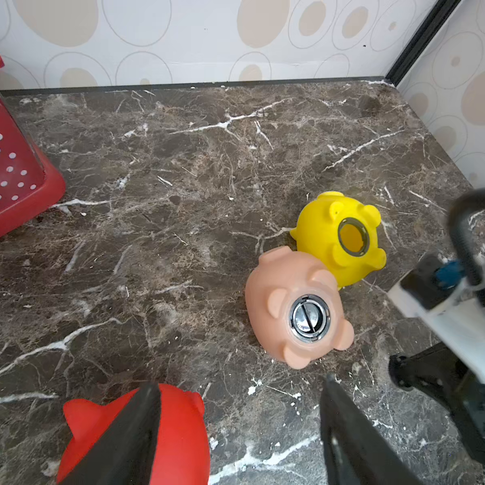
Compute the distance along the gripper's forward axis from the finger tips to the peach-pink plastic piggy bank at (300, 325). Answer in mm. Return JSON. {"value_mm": 144}
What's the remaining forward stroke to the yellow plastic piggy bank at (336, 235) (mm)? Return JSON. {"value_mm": 228}
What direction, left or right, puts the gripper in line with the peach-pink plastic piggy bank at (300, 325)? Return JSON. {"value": "right"}
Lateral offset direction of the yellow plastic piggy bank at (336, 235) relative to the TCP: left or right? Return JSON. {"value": "right"}
